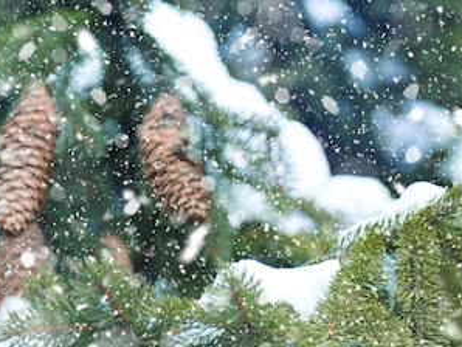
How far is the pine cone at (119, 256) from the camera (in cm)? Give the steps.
Edges: (108, 234), (130, 274)
Physical size ~ 3.2 cm
Apparent size = sqrt((130 - 108)**2 + (274 - 234)**2) = 46 px
Focal length ~ 6910 px
Distance from the camera = focal length * physical size / apparent size = 6910 * 3.2 / 46 = 480.7 cm
